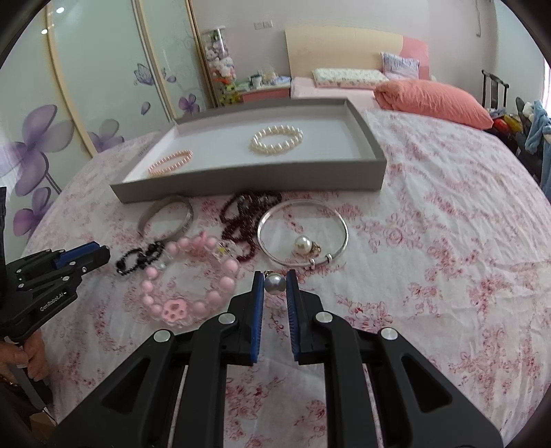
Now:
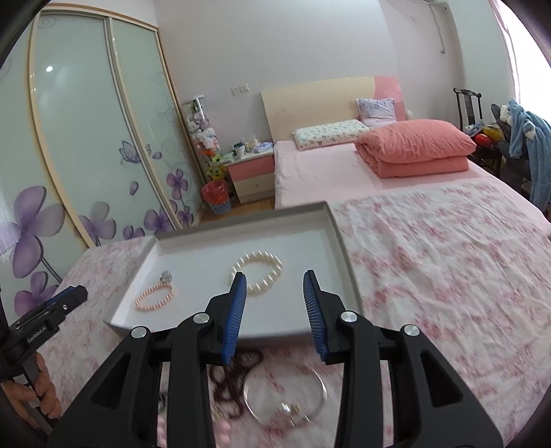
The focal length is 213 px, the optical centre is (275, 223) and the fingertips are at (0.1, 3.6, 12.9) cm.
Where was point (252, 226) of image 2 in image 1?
[273, 110]
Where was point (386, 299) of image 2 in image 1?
[401, 172]
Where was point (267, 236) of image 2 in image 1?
[286, 120]
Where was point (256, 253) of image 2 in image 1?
[277, 127]
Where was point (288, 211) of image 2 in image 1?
[307, 102]
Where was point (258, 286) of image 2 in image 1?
[280, 145]
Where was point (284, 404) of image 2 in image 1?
[304, 238]
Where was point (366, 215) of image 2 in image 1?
[382, 119]
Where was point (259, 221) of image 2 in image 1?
[278, 107]
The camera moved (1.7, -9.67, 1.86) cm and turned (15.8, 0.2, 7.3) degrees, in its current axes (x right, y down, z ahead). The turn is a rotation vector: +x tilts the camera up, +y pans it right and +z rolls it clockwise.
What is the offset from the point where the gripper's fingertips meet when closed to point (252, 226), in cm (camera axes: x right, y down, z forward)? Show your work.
Match in image 1: (273, 110)
Lens distortion: too large to triangulate
Depth by eye ~ 34.2 cm
Right of the camera = (x - centre x) * depth / focal length = (252 - 275) * 34.2 / 213 = -3.7 cm
Down from the camera = (y - centre y) * depth / focal length = (226 - 223) * 34.2 / 213 = 0.5 cm
From the fingertips = (right, down, depth) - fingertips = (-3.7, 0.5, 34.2) - (0.1, 3.6, 12.9) = (-3.8, -3.1, 21.3) cm
Between the fingers? no
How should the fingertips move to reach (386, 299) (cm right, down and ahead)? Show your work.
Match in image 1: (401, 172)
Lens distortion: too large to triangulate
Depth by eye ~ 19.1 cm
Right of the camera ~ 11.7 cm
Down from the camera ~ 8.0 cm
From the fingertips = (right, down, depth) - fingertips = (11.7, 8.0, 19.1) - (0.1, 3.6, 12.9) = (11.6, 4.4, 6.2) cm
Between the fingers? no
